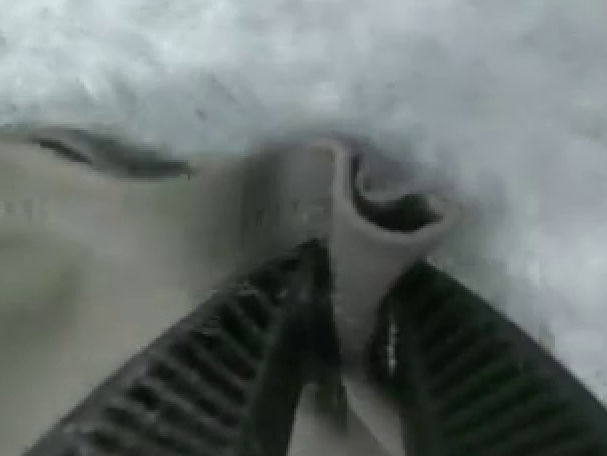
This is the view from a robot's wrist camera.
[request] Find the distance between point (x=108, y=319) and the camera. In cm, please.
[reply] 13.2
[request] Estimate the distance that separates point (x=202, y=211) and point (x=256, y=181). In cm, please.
[reply] 0.8
[request] Tell me how far into the scene point (x=558, y=219) sits, measured from the camera. In cm, please.
[reply] 12.0
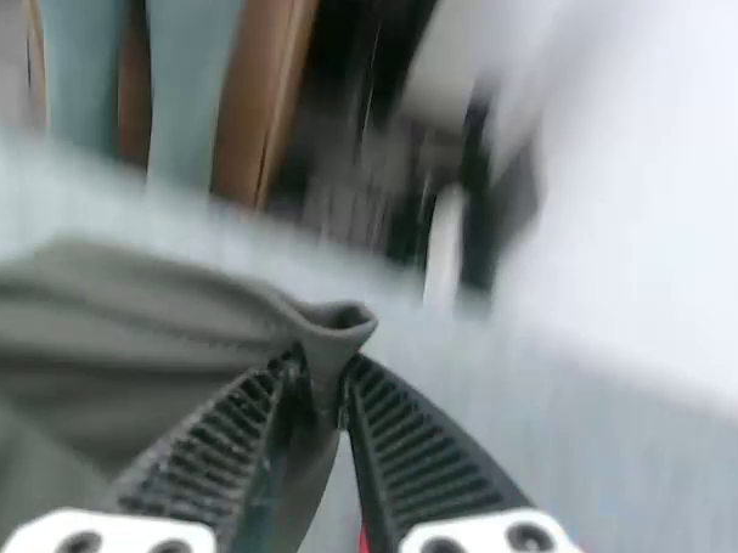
[request] Find the distance between point (x=590, y=545) and the camera. In cm, please.
[reply] 40.2
[request] Estimate the distance that separates point (x=642, y=247) and point (x=306, y=133). In cm, please.
[reply] 98.9
[request] Tell me how far into the scene point (x=78, y=179) sits, measured from the camera. In cm, please.
[reply] 44.8
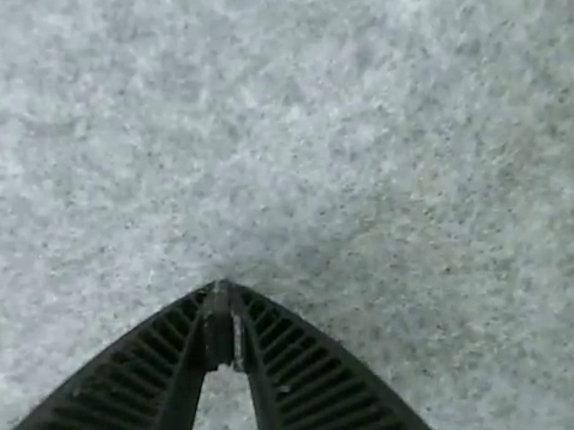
[request] Find the distance between point (x=428, y=347) and the camera. In cm, please.
[reply] 12.9
[request] Estimate the distance that separates point (x=434, y=56) and point (x=222, y=27). In cm, please.
[reply] 4.2
[request] Tell me how far into the scene point (x=276, y=379) sits, measured from the camera. In cm, please.
[reply] 9.5
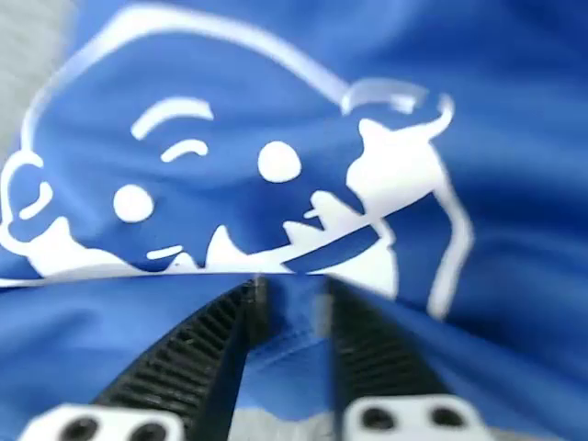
[request] Find the distance between point (x=380, y=420) and the camera. In cm, please.
[reply] 7.2
[request] Estimate the distance that separates point (x=268, y=147) and point (x=275, y=91). In cm, please.
[reply] 1.7
[request] Tell me how far into the scene point (x=275, y=91) sits, measured from the camera. In cm, please.
[reply] 12.4
